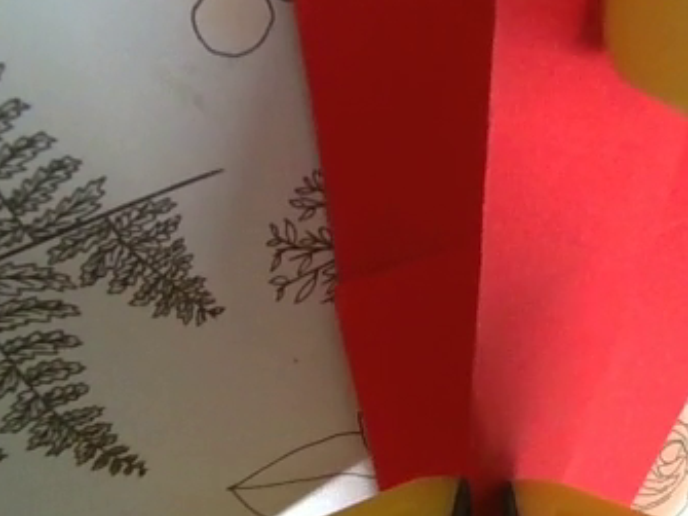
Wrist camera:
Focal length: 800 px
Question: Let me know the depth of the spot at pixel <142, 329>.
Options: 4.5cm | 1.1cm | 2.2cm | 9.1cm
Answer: 9.1cm

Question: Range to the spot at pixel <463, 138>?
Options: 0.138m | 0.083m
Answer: 0.083m

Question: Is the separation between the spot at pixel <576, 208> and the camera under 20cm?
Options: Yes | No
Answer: Yes

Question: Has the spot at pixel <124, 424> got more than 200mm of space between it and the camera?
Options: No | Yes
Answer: No

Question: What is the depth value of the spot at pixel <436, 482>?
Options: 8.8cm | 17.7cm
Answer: 8.8cm

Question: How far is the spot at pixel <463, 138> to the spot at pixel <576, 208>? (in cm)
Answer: 1.4cm

